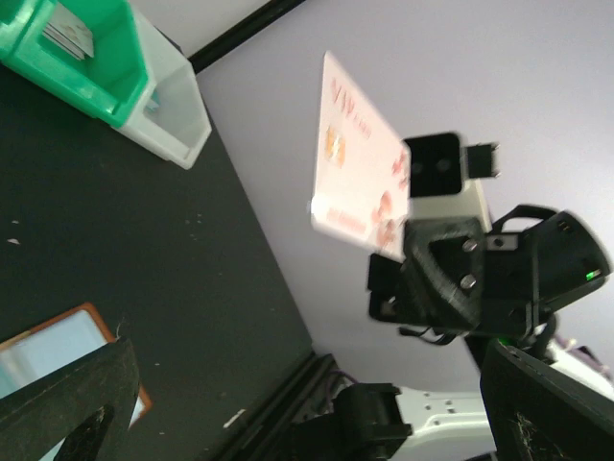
less depth (the point at (x=191, y=275) vs the point at (x=251, y=139)) = the point at (x=191, y=275)
farther from camera (the point at (x=389, y=208) vs the point at (x=225, y=150)) = the point at (x=225, y=150)
the point at (x=268, y=214) / the point at (x=470, y=415) distance = 0.539 metres
the point at (x=192, y=419) → the point at (x=191, y=275) length = 0.170 metres
the point at (x=192, y=419) range from camera = 0.361 metres
which nearer the point at (x=470, y=415) or the point at (x=268, y=214) = the point at (x=470, y=415)
